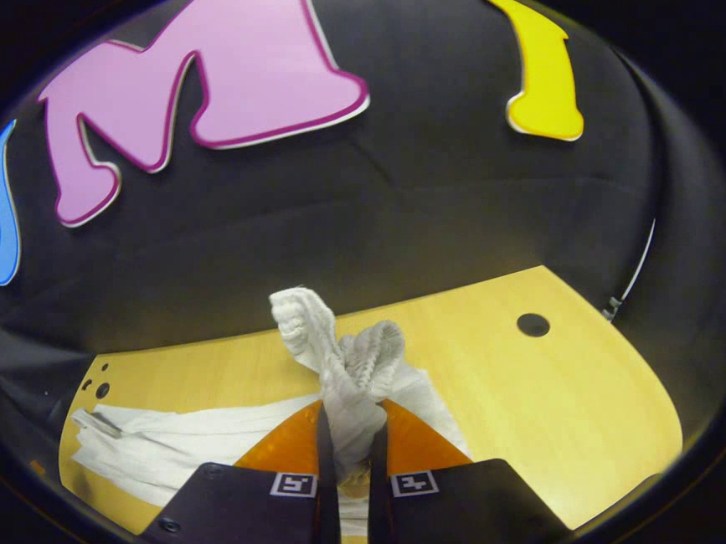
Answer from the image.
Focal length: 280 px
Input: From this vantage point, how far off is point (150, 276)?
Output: Estimated at 270 millimeters.
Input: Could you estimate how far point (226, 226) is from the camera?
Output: Approximately 258 millimeters.
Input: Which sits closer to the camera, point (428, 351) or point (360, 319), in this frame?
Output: Point (428, 351) is nearer the lens.
